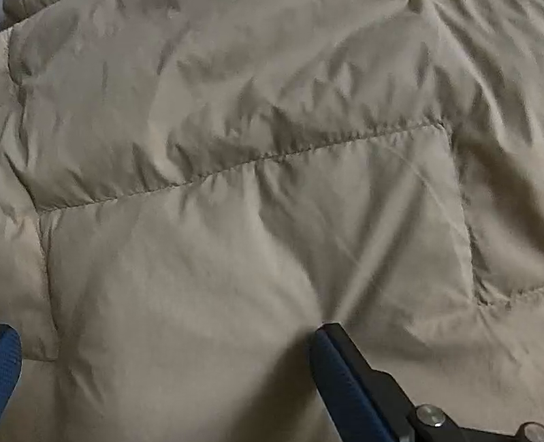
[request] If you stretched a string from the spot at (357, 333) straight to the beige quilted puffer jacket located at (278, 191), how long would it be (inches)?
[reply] My estimate is 1.9 inches.
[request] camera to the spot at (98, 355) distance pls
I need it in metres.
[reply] Depth: 0.127 metres.
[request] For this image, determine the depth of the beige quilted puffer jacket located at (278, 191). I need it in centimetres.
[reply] 12.9 centimetres, roughly.
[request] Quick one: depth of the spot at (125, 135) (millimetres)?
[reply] Somewhere near 134 millimetres.
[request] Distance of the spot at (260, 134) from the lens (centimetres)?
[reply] The camera is 13.1 centimetres from the spot at (260, 134).
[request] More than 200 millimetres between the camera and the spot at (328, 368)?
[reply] No.
